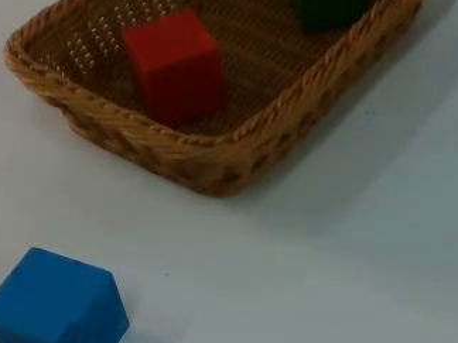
### The blue cube at (53,319) is the destination. Which way should the red cube at (175,57) be pushed: left or right?
left

### Is the red cube at (175,57) too wide for the fingers, given they open to 110 mm?
no

### The red cube at (175,57) remains still. In the picture, must the blue cube at (53,319) travel down or up to get to it?
up

